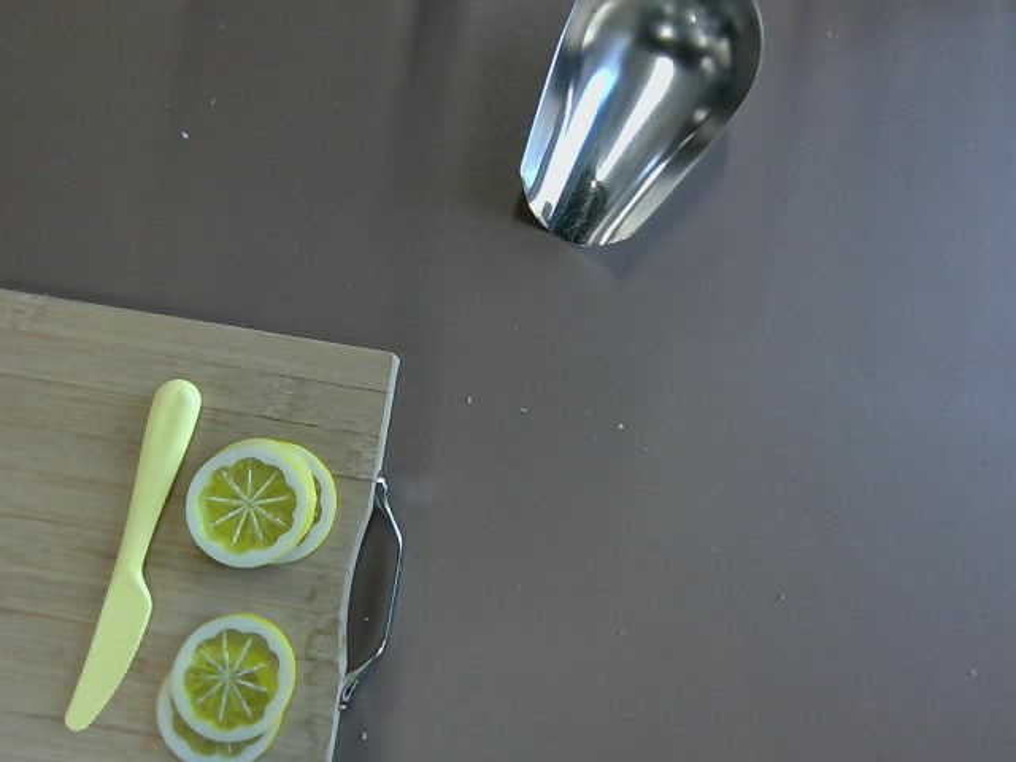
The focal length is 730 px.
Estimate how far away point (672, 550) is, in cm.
38.2
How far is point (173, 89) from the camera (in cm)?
39.0
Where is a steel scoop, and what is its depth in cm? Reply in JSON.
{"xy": [635, 113], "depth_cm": 37.2}
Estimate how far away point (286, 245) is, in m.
0.386
